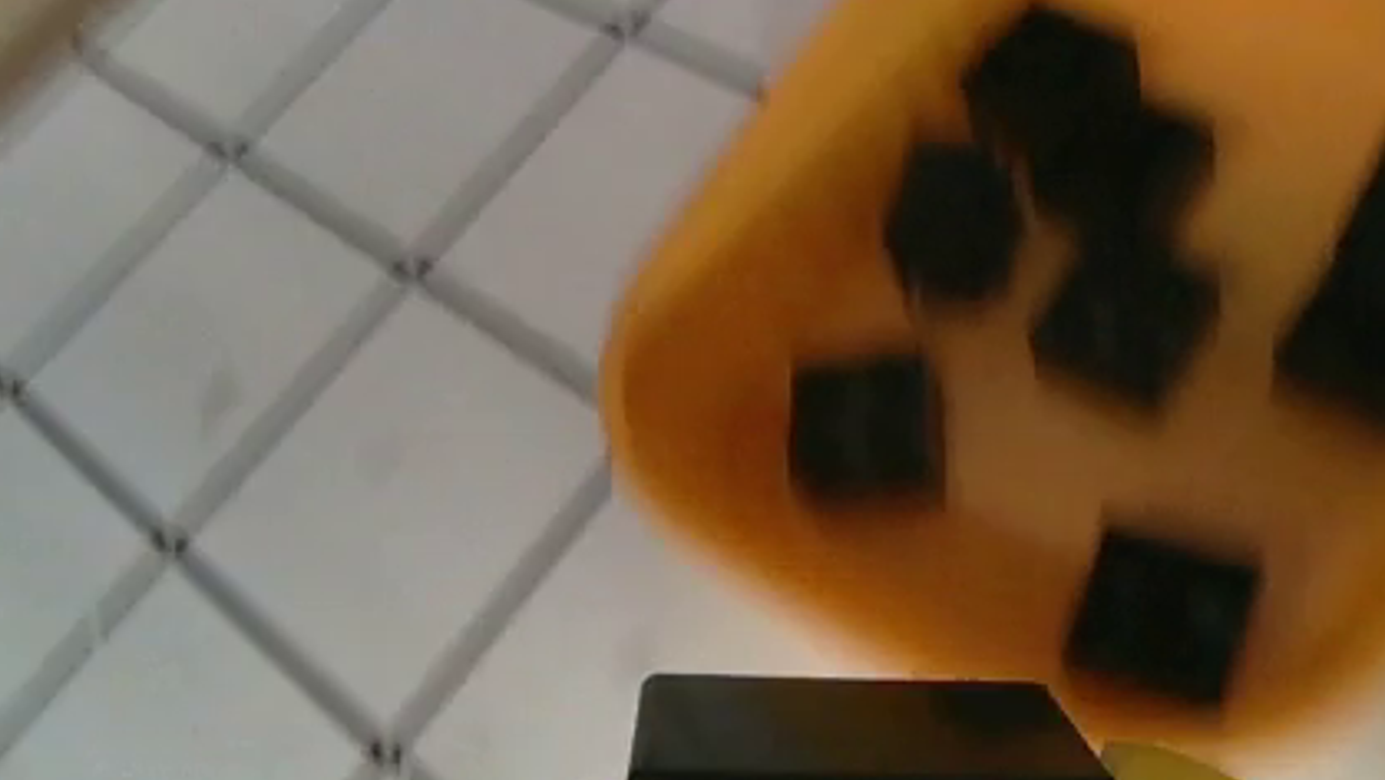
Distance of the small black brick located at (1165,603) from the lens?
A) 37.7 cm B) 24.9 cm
B
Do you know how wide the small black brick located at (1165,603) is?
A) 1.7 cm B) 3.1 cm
B
